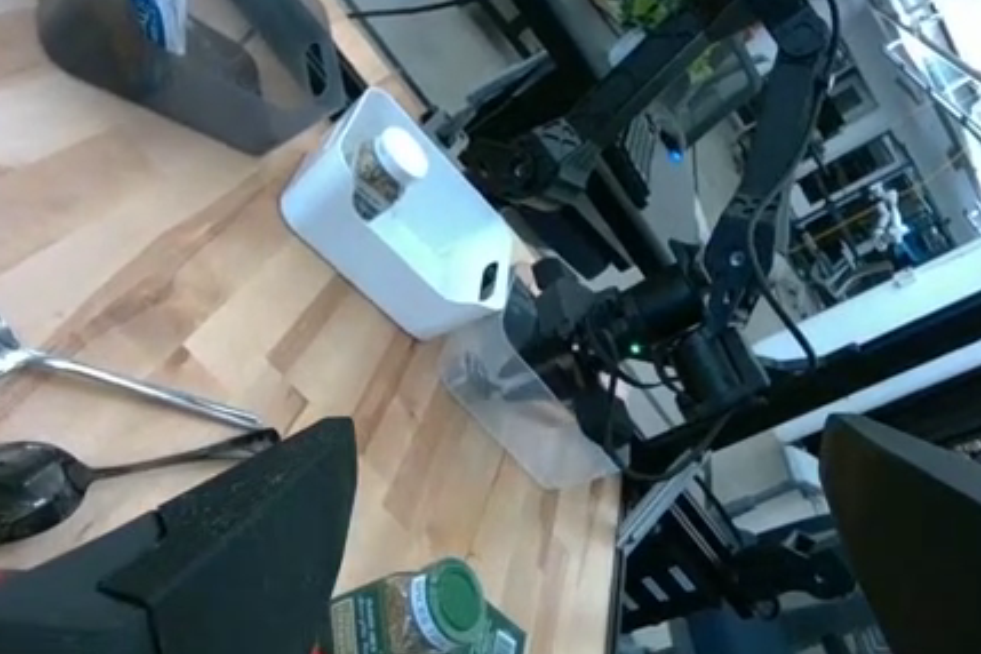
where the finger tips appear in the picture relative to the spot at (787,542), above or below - Above
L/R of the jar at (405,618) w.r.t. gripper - Left
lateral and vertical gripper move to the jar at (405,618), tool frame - Left by 7.2 cm, down by 22.0 cm
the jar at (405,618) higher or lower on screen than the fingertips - Lower
